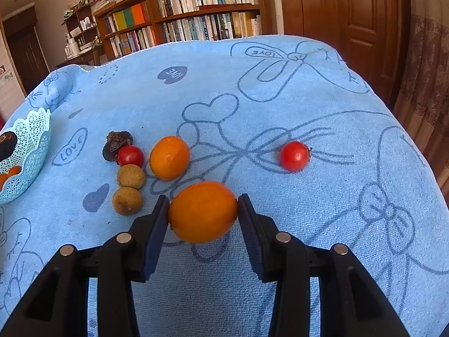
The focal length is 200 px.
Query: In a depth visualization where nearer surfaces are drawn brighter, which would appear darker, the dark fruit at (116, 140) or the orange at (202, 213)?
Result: The dark fruit.
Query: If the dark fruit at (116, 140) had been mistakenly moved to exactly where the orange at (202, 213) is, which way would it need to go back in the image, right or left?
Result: Left.
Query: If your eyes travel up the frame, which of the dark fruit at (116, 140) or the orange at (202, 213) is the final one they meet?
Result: The dark fruit.
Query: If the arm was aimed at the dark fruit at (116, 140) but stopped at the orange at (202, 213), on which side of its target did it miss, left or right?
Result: Right.
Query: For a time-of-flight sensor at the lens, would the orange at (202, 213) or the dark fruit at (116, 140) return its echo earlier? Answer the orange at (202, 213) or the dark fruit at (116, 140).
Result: The orange.
